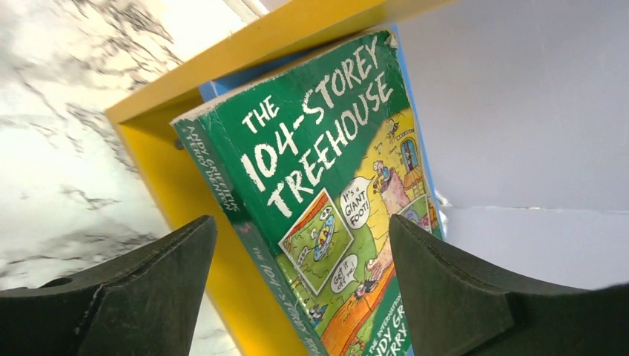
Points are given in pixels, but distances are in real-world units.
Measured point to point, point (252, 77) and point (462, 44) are 27.9 cm apart.
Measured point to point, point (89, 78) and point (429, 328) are 26.8 cm apart.
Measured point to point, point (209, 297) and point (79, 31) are 23.5 cm apart.
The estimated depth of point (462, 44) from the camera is 33.8 cm.
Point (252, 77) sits 15.2 cm from the camera.
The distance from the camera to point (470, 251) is 71.2 cm.
